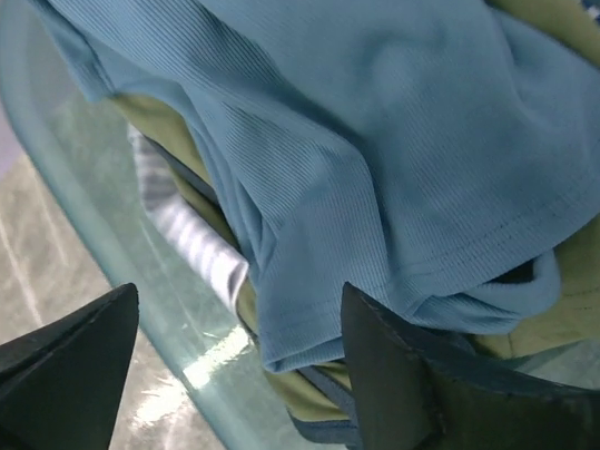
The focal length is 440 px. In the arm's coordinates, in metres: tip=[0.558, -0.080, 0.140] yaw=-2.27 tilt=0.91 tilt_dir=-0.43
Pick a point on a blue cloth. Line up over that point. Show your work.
Blue cloth: at (395, 137)
Where the gripper would land: (274, 283)
Error right in the image ≈ 0.051 m
Error up in the image ≈ 0.060 m
Image right, in the arm's axes = (cos(yaw), sin(yaw)) = (cos(-2.27), sin(-2.27)) = (-0.644, -0.765)
Image up, in the arm's axes = (-sin(yaw), cos(yaw)) = (0.765, -0.644)
Move = error right * image right + error up * image up = 0.051 * (-0.644, -0.765) + 0.060 * (0.765, -0.644) = (0.013, -0.078) m
Target = tip + move = (0.558, -0.080) + (0.013, -0.078) = (0.571, -0.158) m
Distance to move = sqrt(0.013^2 + (-0.078)^2) = 0.079 m
Lined up already (within 0.02 m)? 0.079 >= 0.02, so no
